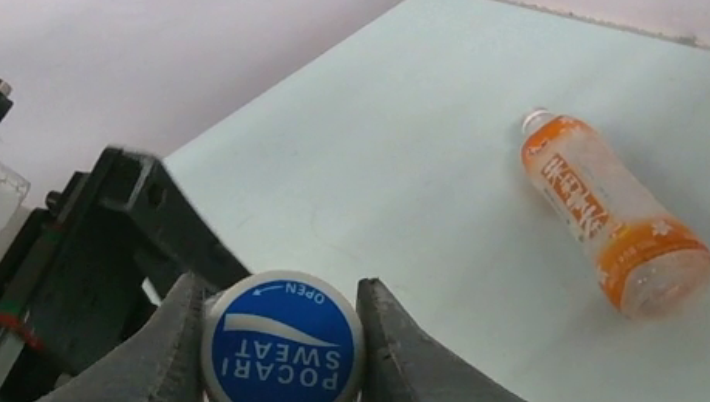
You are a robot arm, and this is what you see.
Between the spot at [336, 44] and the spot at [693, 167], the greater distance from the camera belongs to the spot at [336, 44].
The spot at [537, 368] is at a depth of 46.1 cm.
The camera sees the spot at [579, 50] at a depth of 73.3 cm.
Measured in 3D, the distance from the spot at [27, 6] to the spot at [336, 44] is 40.9 cm.
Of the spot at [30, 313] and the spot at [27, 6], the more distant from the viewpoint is the spot at [27, 6].
